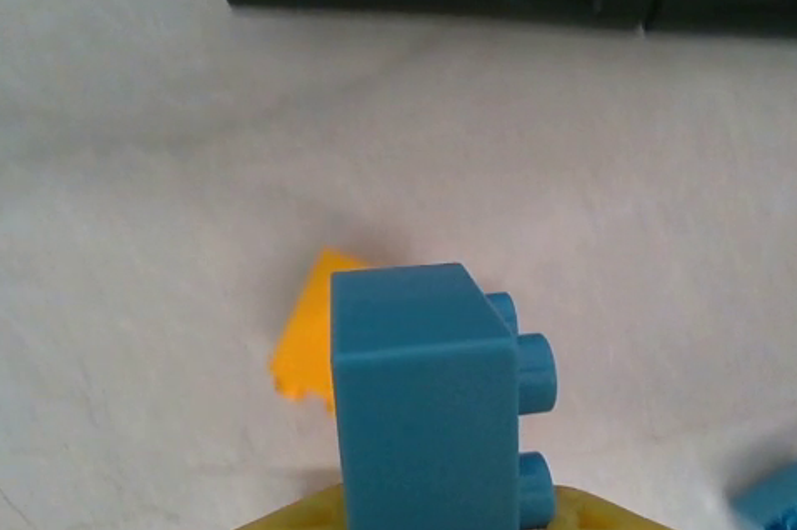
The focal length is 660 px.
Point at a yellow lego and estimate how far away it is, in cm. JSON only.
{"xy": [299, 362], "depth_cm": 18.0}
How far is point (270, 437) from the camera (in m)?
0.211
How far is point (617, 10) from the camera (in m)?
0.186
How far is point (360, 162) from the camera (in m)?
0.213
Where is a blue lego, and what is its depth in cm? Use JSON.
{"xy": [436, 370], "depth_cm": 6.4}
